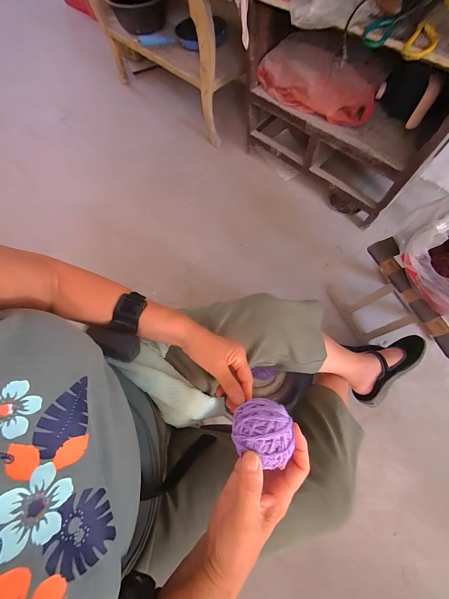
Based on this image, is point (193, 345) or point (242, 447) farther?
point (193, 345)

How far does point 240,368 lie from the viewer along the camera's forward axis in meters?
0.315

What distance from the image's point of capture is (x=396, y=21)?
49.6 centimetres

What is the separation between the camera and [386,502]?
62.8 centimetres

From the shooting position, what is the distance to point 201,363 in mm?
314

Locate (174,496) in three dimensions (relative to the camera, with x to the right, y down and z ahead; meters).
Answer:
(-0.068, 0.268, 0.303)

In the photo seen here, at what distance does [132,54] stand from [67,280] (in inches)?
70.25

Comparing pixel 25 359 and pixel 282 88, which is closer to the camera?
pixel 25 359

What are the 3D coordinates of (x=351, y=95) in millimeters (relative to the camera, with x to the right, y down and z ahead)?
(388, -623, 680)

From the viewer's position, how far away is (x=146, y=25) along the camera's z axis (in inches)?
42.25

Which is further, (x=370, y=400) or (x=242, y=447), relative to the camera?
(x=370, y=400)

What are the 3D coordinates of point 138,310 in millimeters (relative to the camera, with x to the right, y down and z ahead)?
(-122, 16, 313)

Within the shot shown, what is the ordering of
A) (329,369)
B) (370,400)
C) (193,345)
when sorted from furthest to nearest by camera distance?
(370,400), (329,369), (193,345)

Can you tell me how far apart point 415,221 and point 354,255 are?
1.298 ft

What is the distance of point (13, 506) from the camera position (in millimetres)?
142

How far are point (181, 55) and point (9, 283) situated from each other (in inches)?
49.23

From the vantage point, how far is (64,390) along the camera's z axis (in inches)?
7.37

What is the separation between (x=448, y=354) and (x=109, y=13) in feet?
6.270

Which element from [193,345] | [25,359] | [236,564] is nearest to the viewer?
[25,359]

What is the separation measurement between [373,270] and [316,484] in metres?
0.790

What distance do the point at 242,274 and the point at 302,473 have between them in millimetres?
746

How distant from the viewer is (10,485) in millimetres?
142

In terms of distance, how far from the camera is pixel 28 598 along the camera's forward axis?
0.128 meters
